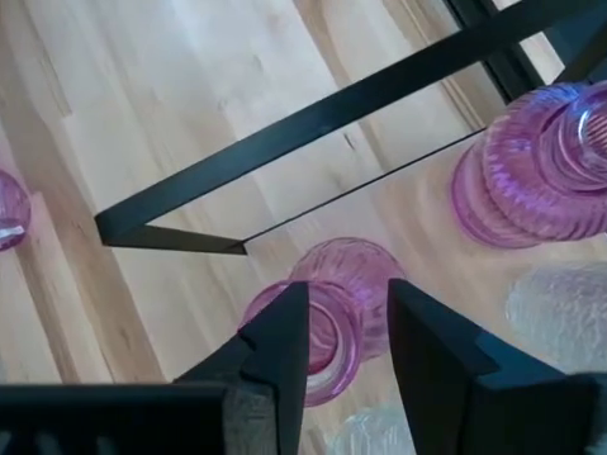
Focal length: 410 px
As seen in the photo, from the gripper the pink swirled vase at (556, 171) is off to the right.
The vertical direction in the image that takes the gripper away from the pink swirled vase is down.
